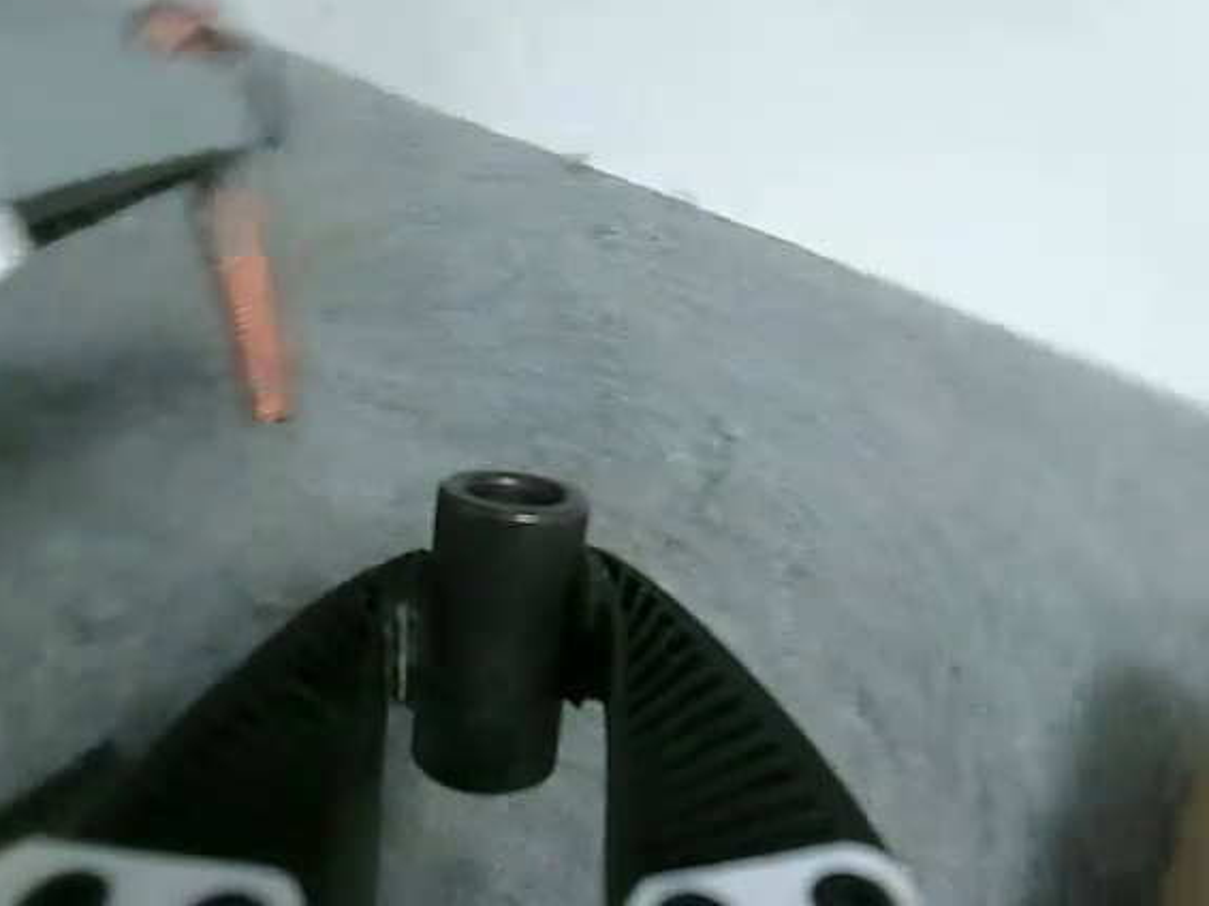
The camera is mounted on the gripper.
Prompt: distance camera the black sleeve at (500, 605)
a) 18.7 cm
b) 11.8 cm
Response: b

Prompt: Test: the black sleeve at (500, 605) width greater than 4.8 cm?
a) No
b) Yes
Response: a

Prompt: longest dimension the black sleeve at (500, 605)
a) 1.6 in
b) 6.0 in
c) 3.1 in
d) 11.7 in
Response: a

